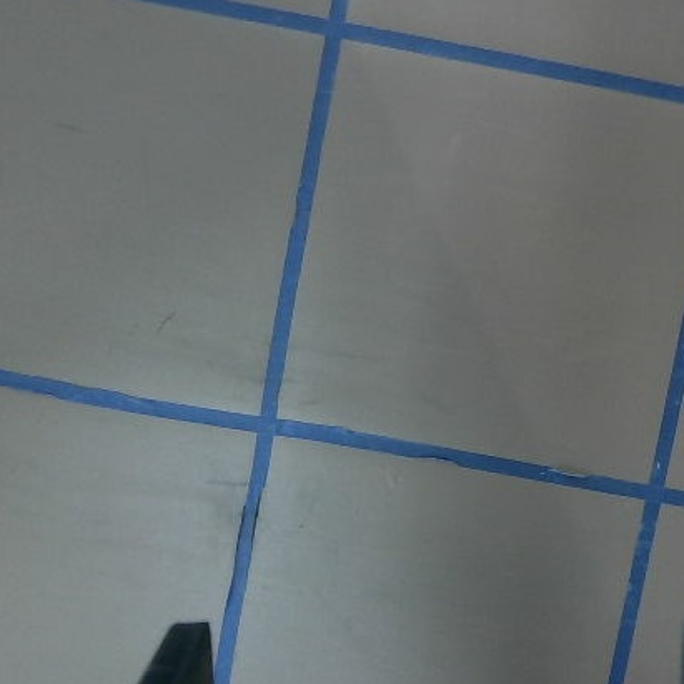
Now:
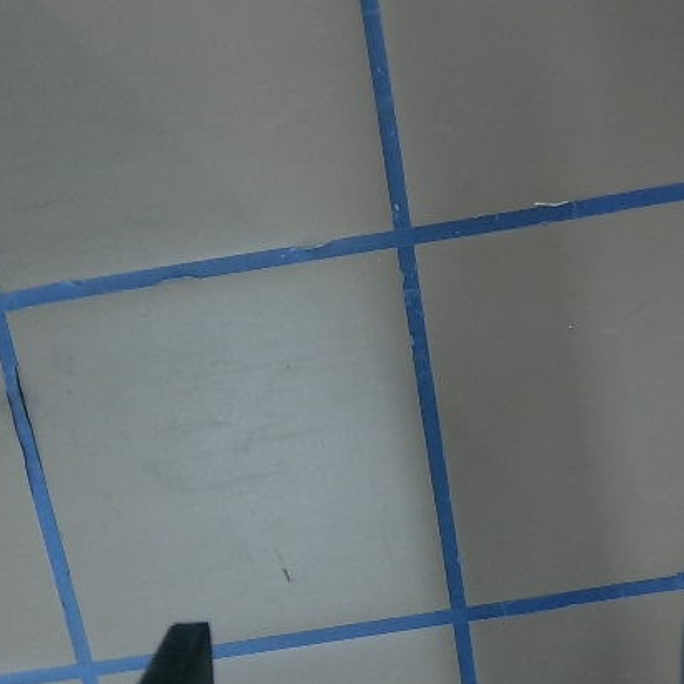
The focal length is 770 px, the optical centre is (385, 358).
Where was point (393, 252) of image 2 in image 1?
[641, 503]
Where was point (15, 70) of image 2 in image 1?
[375, 237]
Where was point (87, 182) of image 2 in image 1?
[396, 350]
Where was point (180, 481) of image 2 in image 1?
[367, 644]
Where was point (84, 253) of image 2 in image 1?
[367, 409]
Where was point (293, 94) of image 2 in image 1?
[604, 340]
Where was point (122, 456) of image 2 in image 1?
[323, 602]
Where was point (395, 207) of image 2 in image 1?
[656, 465]
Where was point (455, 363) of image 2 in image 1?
[659, 621]
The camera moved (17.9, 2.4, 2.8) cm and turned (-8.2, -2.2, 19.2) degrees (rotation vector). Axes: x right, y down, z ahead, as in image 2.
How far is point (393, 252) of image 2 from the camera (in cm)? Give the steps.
Same point in image 1: (641, 503)
Lens distortion: small
With the camera's turn undone = (641, 503) rotated by (8.2, 2.2, -19.2) degrees = (687, 297)
Disparity in x = 687 - 393 = 294 px
Pixels from centre = 687 - 385 = 302 px
Depth = (focal length · move right - pixels from centre · move ahead) / disparity = (770 · 17.9 - 302 · 2.8) / 294 = (13783 - 845.6) / 294 = 12937.4 / 294 = 44.0 cm
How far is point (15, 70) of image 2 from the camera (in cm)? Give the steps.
Same point in image 1: (375, 237)
Lens distortion: small
With the camera's turn undone = (375, 237) rotated by (8.2, 2.2, -19.2) degrees = (345, 128)
Disparity in x = 345 - 15 = 330 px
Pixels from centre = 345 - 385 = -40 px
Depth = (focal length · move right - pixels from centre · move ahead) / disparity = (770 · 17.9 - (-40) · 2.8) / 330 = (13783 - (-112)) / 330 = 13895 / 330 = 42.1 cm
